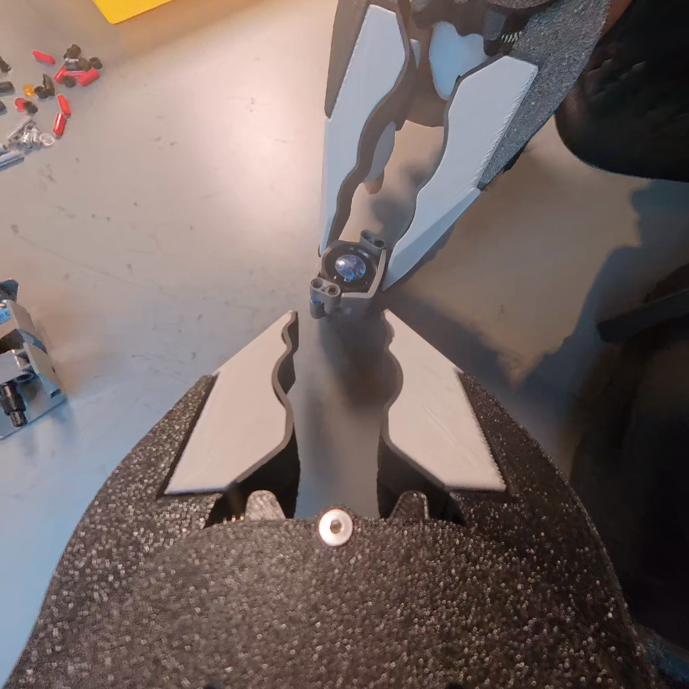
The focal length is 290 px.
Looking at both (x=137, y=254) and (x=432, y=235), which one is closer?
(x=432, y=235)

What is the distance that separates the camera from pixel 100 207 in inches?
7.64

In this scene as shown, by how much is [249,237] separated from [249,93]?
12.7cm

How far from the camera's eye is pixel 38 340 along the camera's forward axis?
0.512 feet

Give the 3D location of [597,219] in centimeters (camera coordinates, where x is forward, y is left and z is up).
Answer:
(19.9, -17.4, 8.6)

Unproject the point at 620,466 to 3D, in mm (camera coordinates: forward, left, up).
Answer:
(127, -122, -54)

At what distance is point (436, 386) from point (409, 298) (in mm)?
102

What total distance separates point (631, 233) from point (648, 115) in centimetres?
7.9

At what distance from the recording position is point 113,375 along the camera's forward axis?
6.51 inches

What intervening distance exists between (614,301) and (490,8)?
6.73 inches

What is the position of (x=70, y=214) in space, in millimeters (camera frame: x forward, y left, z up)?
(192, 182, 86)

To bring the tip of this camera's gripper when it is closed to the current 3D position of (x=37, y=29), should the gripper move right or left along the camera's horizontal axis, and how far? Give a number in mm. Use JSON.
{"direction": "left", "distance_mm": 250}

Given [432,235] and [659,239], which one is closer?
[432,235]

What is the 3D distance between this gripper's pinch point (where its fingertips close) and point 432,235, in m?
0.058

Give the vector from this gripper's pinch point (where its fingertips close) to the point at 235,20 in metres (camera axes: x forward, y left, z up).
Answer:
(0.090, 0.092, 0.258)

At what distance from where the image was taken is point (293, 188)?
202 mm

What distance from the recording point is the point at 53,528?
5.69 inches

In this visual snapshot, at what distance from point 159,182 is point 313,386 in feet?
0.587

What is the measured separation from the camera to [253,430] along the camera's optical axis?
0.075 meters

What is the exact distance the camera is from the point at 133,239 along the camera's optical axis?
7.42 inches

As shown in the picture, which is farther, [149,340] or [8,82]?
[8,82]

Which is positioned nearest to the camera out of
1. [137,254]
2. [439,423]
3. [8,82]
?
[439,423]

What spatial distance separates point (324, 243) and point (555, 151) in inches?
7.69

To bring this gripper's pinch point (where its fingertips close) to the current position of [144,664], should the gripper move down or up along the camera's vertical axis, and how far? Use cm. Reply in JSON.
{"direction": "down", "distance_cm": 5.6}

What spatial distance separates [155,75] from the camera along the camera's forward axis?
22.6 cm

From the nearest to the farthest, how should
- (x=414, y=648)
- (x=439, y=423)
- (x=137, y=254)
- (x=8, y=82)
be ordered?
1. (x=414, y=648)
2. (x=439, y=423)
3. (x=137, y=254)
4. (x=8, y=82)

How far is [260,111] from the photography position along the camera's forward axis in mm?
219
